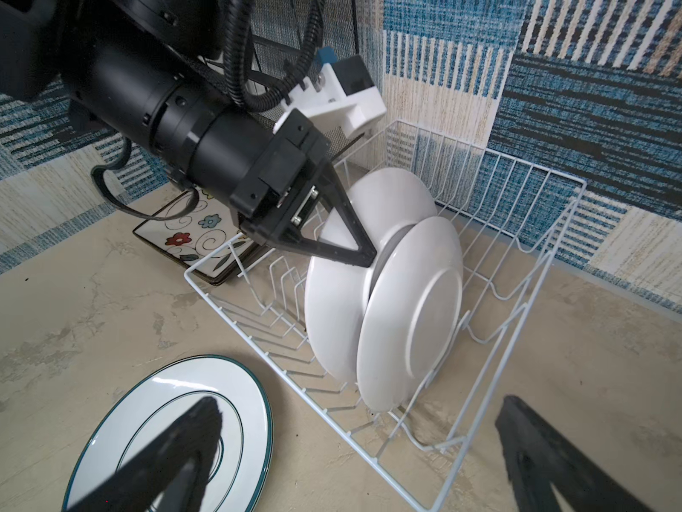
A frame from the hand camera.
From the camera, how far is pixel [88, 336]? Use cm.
45.0
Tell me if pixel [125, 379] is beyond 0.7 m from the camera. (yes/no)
no
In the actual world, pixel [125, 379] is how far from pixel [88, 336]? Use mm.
106
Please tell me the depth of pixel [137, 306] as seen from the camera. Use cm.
47.7
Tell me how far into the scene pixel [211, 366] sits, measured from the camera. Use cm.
37.4
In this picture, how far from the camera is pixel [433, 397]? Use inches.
13.6
